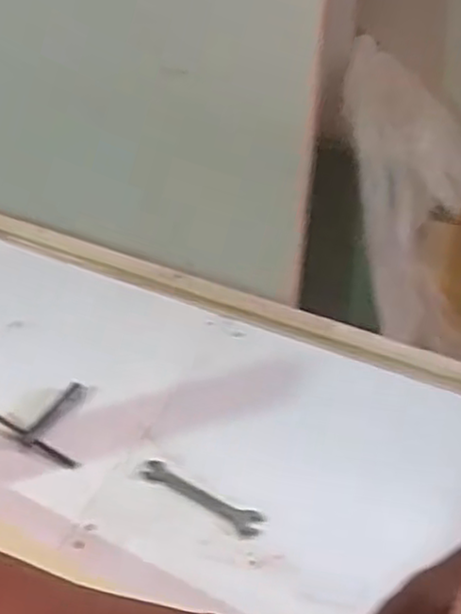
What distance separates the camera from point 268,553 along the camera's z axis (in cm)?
56.6

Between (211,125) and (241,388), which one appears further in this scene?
(211,125)

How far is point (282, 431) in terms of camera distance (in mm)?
654

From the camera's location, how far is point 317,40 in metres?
1.40

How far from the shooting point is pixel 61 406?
0.68 m

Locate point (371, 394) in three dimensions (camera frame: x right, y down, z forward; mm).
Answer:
(134, 82, 676)

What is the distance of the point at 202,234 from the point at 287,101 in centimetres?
56.5

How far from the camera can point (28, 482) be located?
24.71 inches

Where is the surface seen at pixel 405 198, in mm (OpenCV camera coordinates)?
(420, -259, 1729)

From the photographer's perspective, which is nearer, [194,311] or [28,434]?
[28,434]

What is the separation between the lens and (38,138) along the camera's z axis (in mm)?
1966

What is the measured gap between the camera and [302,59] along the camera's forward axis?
1.45 metres

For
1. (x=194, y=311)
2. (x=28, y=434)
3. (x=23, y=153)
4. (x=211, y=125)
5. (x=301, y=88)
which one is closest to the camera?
(x=28, y=434)

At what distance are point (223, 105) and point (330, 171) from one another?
0.29m

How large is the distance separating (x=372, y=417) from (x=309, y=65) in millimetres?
994

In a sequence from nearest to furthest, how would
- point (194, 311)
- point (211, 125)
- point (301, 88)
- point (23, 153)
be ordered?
point (194, 311) < point (301, 88) < point (211, 125) < point (23, 153)

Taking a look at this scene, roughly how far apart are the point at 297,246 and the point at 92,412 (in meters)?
1.35

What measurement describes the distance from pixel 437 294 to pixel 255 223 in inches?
20.64

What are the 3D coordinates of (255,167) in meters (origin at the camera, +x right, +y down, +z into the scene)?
(0.066, -0.346, 1.836)

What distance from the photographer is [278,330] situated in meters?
0.77

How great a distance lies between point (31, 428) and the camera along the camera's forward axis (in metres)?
0.67

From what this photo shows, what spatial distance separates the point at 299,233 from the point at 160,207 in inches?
15.92

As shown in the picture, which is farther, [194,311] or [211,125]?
[211,125]
